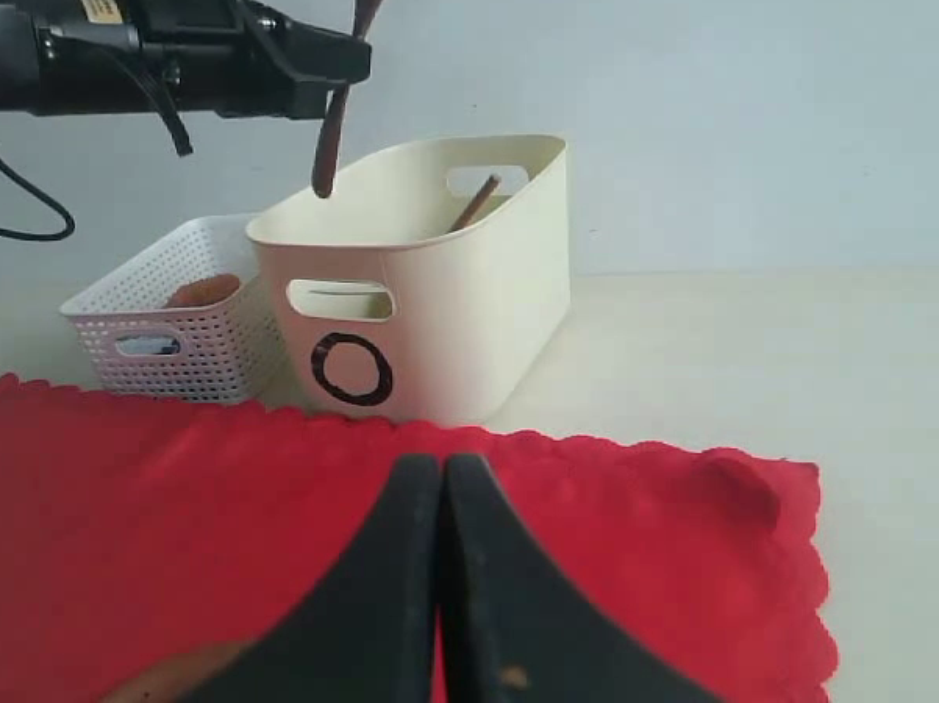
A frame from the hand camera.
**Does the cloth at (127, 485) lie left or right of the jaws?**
left

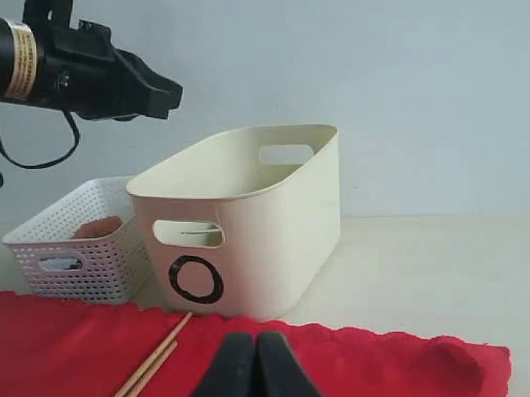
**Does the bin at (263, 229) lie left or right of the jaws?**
right

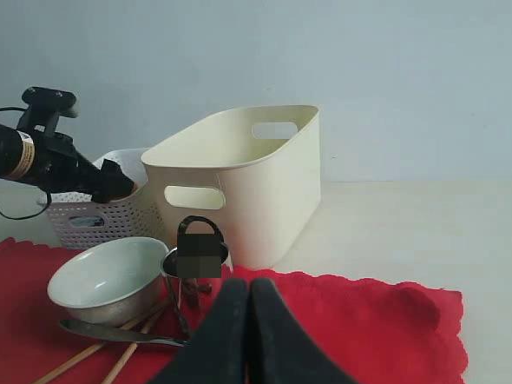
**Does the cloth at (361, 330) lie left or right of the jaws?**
right

